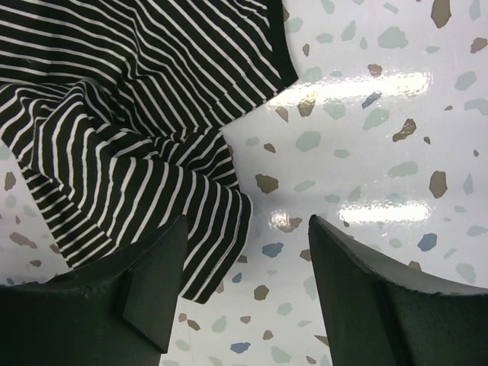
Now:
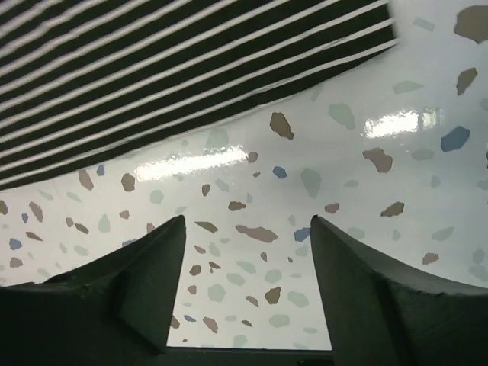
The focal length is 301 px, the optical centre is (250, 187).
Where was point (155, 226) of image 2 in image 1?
[273, 333]
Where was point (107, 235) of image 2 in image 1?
[219, 335]
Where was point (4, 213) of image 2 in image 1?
hidden
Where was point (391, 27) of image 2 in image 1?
out of view
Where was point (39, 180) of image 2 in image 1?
hidden
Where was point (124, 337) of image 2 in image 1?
on the gripper
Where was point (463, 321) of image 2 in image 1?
on the gripper
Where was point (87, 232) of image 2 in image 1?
[198, 329]
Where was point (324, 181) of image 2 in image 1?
hidden
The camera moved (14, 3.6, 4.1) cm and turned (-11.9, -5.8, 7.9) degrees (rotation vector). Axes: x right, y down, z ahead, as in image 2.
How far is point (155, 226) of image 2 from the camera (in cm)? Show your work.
Match in image 1: (273, 333)
Lens distortion: small
With the camera's turn undone = (273, 333) rotated by (11.9, 5.8, -7.9) degrees = (316, 257)
Parallax in x = 316 − 155 = 161 px
Pixels from centre = 316 − 250 = 66 px
Depth = (focal length × move right − pixels from centre × move ahead) ÷ parallax = (301 × 14 − 66 × 4.1) ÷ 161 = (4214 − 270.6) ÷ 161 = 3943.4 ÷ 161 = 24.5 cm
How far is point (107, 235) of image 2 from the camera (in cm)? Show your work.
Match in image 1: (219, 335)
Lens distortion: small
With the camera's turn undone = (219, 335) rotated by (11.9, 5.8, -7.9) degrees = (266, 264)
Parallax in x = 266 − 107 = 159 px
Pixels from centre = 266 − 250 = 16 px
Depth = (focal length × move right − pixels from centre × move ahead) ÷ parallax = (301 × 14 − 16 × 4.1) ÷ 159 = (4214 − 65.6) ÷ 159 = 4148.4 ÷ 159 = 26.1 cm
